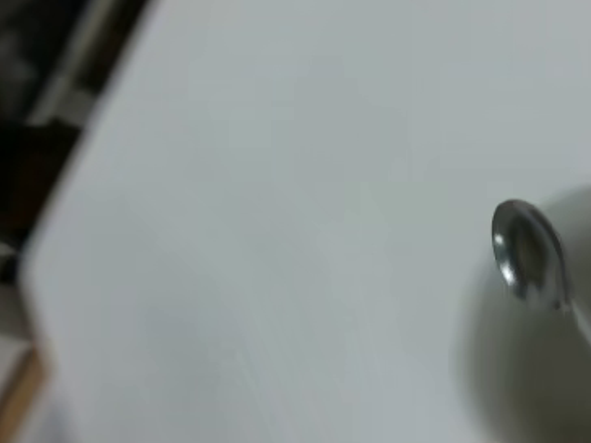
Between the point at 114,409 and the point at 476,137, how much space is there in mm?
324

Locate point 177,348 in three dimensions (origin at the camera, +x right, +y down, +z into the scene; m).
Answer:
(-0.071, 0.076, 0.595)

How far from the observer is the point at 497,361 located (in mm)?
265

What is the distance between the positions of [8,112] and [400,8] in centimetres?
85.6

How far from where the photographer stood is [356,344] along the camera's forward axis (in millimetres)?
455

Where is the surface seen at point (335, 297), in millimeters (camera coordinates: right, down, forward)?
(19, 37, 482)

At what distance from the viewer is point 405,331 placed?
0.430 metres

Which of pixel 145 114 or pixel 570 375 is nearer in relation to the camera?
pixel 570 375

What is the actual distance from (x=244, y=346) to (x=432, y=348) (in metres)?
0.150

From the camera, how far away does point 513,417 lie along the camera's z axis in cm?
25.5

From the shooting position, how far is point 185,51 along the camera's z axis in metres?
0.739

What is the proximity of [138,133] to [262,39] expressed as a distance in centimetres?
16.1

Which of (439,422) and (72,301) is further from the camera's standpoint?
(72,301)

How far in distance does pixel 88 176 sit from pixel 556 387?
1.989ft

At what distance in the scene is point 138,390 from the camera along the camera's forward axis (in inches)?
24.36

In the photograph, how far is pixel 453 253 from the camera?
420 millimetres

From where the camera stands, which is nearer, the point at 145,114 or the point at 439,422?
the point at 439,422

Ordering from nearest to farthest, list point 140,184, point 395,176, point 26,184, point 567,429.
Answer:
point 567,429
point 395,176
point 140,184
point 26,184

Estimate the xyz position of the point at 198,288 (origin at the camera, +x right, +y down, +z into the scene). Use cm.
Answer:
(-5.8, 4.0, 59.9)

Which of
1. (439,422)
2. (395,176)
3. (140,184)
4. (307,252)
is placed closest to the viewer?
(439,422)

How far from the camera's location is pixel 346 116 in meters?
0.527

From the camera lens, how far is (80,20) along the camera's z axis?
1234 millimetres

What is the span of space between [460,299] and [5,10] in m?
0.956
